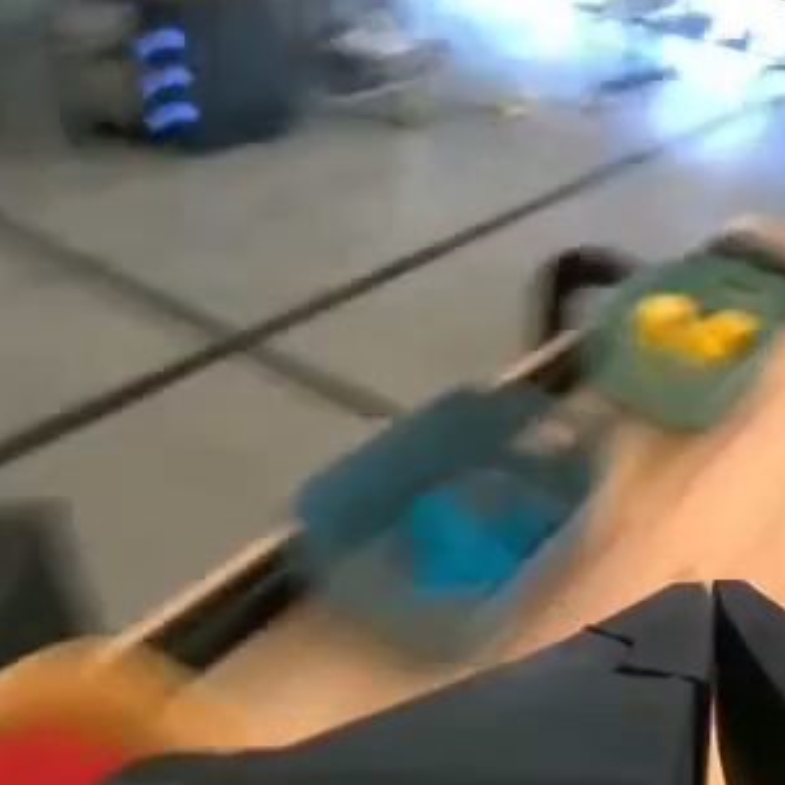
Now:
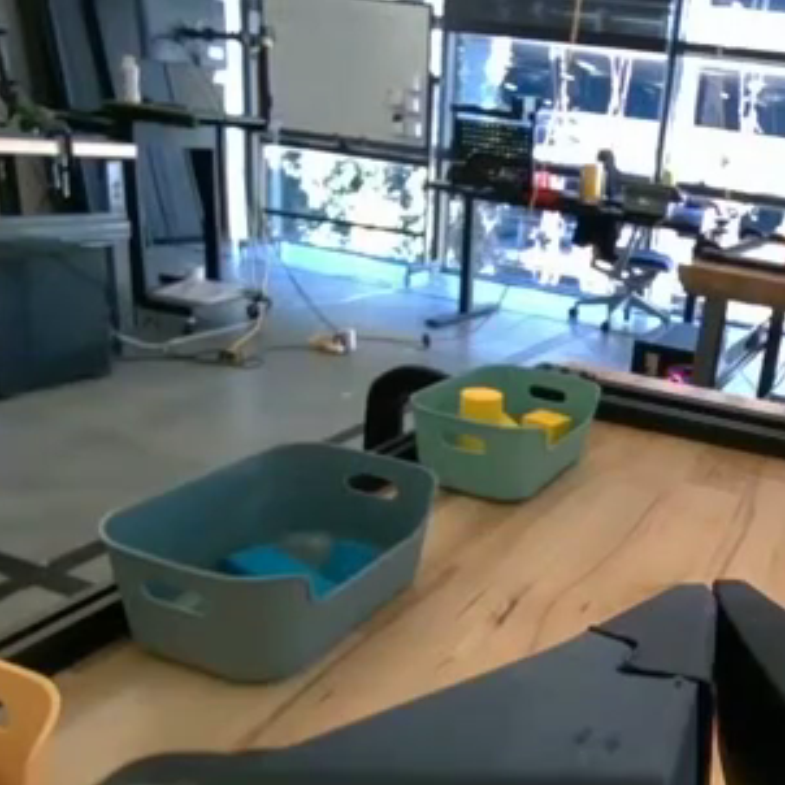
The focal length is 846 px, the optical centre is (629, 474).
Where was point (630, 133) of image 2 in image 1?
out of view
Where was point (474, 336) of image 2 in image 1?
[654, 103]
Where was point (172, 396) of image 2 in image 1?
[356, 159]
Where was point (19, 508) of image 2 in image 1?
[224, 273]
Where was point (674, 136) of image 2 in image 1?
out of view
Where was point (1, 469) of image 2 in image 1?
[207, 231]
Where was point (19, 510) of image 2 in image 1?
[224, 276]
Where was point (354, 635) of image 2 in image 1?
[524, 609]
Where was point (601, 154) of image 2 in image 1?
out of view
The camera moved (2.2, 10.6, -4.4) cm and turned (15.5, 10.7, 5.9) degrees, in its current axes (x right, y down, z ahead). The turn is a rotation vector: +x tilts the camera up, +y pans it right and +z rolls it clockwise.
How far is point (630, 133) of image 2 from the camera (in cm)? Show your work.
Match in image 1: out of view, so can't triangulate
Depth by eye ≈ 437.0 cm
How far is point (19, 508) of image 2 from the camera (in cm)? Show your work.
Match in image 1: (224, 273)
Lens distortion: too large to triangulate
Depth by eye ≈ 224.4 cm
